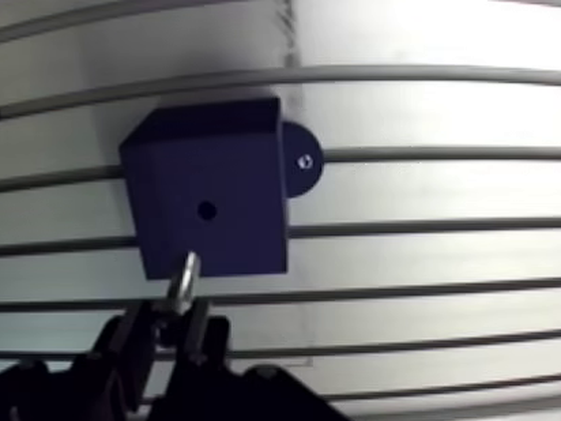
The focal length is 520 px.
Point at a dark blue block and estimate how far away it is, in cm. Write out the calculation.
Pixel: (200, 153)
Opposite edges: (130, 194), (284, 185)
Apparent span = sqrt((284 - 130)^2 + (194 - 185)^2) = 154 px
Physical span ≈ 7.4 cm
Distance = focal length * physical span / apparent span = 520 * 7.4 / 154 = 25.0 cm
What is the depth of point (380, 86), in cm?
27.9
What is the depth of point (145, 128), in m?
0.26
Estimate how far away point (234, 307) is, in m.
0.36
